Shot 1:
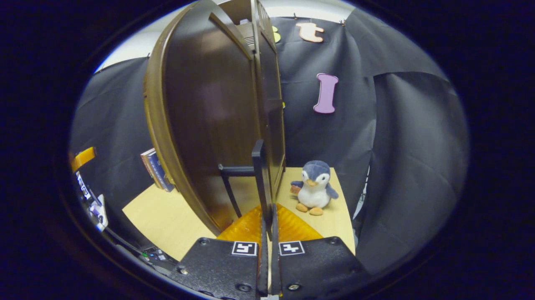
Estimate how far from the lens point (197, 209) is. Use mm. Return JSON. {"result_mm": 99}
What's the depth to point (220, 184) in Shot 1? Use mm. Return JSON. {"result_mm": 135}
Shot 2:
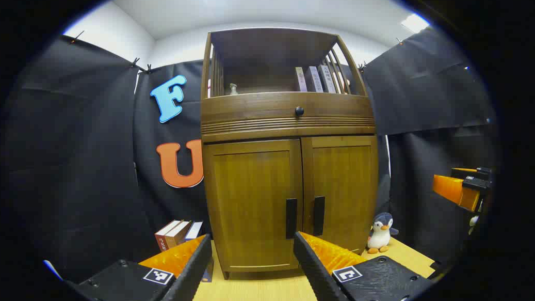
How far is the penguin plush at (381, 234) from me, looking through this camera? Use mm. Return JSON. {"result_mm": 491}
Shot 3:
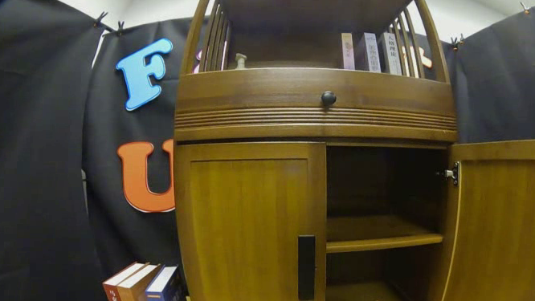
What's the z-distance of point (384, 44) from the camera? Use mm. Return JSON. {"result_mm": 653}
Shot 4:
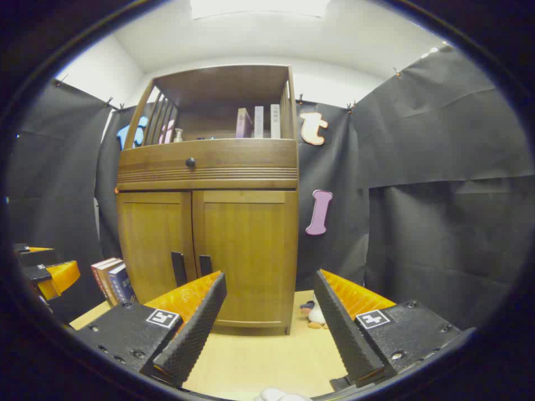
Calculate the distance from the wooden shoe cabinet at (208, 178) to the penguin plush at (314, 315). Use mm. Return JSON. {"result_mm": 657}
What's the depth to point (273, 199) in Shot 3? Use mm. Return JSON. {"result_mm": 424}
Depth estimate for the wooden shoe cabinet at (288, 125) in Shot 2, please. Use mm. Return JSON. {"result_mm": 445}
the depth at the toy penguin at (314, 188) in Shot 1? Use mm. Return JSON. {"result_mm": 433}
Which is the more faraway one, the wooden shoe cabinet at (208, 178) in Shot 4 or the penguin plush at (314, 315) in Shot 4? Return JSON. {"result": "penguin plush"}
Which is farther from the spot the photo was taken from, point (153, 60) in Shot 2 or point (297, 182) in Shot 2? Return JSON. {"result": "point (153, 60) in Shot 2"}
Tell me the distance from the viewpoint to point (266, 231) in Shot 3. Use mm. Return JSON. {"result_mm": 418}
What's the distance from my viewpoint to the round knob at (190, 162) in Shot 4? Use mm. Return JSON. {"result_mm": 432}
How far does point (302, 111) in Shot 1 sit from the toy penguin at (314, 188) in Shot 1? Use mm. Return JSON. {"result_mm": 551}
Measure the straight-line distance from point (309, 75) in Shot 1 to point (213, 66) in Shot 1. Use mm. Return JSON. {"result_mm": 772}
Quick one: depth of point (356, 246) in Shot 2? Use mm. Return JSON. {"result_mm": 428}
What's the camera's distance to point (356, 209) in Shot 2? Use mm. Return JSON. {"result_mm": 436}
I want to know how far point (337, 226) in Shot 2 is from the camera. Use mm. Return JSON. {"result_mm": 429}
